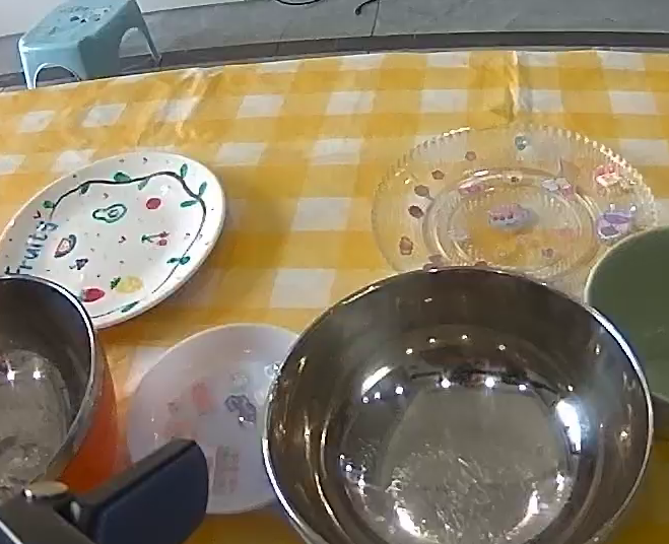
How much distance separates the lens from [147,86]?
1.836 ft

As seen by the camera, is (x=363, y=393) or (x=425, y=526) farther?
(x=363, y=393)

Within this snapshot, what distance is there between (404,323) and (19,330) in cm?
16.9

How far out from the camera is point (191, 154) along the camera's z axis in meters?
0.48

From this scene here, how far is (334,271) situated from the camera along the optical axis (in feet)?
1.29

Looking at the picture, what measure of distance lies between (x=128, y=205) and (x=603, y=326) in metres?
0.30

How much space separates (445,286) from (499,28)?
120.1 centimetres

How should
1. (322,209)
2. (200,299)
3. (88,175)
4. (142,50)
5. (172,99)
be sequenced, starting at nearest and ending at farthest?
1. (200,299)
2. (322,209)
3. (88,175)
4. (172,99)
5. (142,50)

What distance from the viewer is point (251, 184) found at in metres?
0.45

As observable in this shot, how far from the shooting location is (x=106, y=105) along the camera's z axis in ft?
1.81

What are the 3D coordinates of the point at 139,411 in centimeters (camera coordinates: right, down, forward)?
(-8.9, 6.2, 33.1)

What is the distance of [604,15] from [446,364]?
129.6 cm

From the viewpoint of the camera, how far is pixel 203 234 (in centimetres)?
40.9

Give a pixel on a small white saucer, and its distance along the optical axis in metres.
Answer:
(214,407), 0.338 metres

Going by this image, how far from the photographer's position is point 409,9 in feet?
4.75

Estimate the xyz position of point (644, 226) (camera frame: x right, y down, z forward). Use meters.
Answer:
(0.157, -0.023, 0.366)

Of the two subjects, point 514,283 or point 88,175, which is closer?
point 514,283

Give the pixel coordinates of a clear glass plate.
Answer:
(514, 204)

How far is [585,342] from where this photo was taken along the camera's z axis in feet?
0.84
